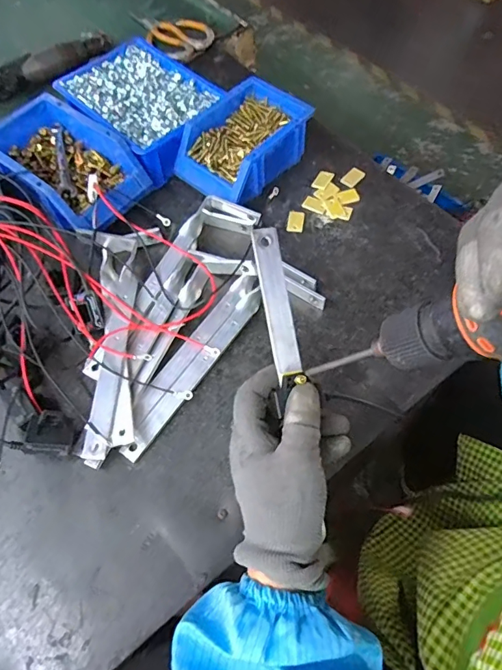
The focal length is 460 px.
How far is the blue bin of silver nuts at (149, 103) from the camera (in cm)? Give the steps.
Opposite edges: (59, 78), (167, 180)
True span ≈ 20.1 cm
Span in the image = √((167 − 59)² + (180 − 78)²) = 149 px
Distance from the camera = focal length × true span / span in the image = 460 × 20.1 / 149 = 62.1 cm
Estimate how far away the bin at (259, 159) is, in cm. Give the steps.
Opposite edges: (190, 186), (296, 98)
True span ≈ 17.2 cm
Span in the image = √((296 − 190)² + (186 − 98)²) = 138 px
Distance from the camera = focal length × true span / span in the image = 460 × 17.2 / 138 = 57.3 cm
